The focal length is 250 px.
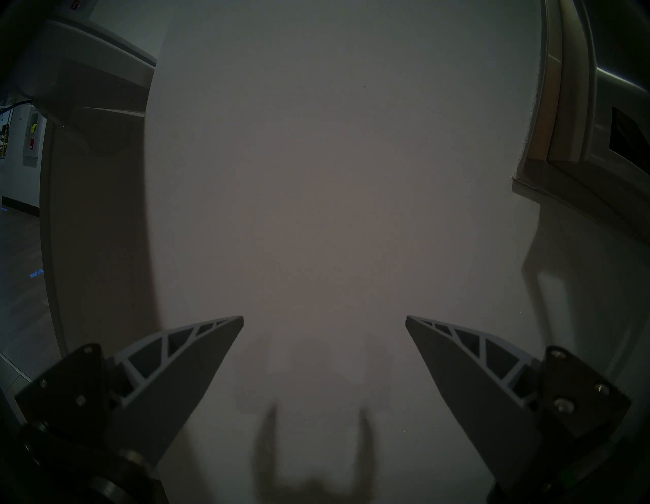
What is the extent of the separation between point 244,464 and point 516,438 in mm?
339

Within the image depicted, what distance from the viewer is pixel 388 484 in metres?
0.295

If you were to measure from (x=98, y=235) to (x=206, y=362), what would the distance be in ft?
0.731

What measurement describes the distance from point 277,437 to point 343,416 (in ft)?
0.261

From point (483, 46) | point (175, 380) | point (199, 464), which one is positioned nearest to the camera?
point (175, 380)

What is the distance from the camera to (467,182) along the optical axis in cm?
17.9

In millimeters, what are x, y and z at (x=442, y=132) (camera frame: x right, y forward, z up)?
(86, 167, 87)

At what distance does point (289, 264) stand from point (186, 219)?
8.4cm

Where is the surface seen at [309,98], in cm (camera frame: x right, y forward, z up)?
(-1.0, 15.7, 10.4)

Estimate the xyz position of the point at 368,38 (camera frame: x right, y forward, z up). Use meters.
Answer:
(0.030, 0.146, 0.145)

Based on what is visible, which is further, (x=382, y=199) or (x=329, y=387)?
(x=329, y=387)

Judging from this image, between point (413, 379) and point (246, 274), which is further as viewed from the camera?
point (413, 379)

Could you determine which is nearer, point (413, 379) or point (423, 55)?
point (423, 55)

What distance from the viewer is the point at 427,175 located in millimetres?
176

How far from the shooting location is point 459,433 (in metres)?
0.268

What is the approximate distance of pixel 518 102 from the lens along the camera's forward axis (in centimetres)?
16.0

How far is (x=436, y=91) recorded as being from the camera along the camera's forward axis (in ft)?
0.518

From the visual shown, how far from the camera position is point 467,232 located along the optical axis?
0.625 ft

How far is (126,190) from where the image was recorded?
0.637ft

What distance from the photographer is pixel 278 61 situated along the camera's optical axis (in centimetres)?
14.9

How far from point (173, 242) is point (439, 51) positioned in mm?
242

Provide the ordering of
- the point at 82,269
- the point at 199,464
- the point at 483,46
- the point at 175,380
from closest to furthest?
the point at 175,380 < the point at 483,46 < the point at 82,269 < the point at 199,464

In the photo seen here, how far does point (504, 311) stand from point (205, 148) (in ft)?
0.951
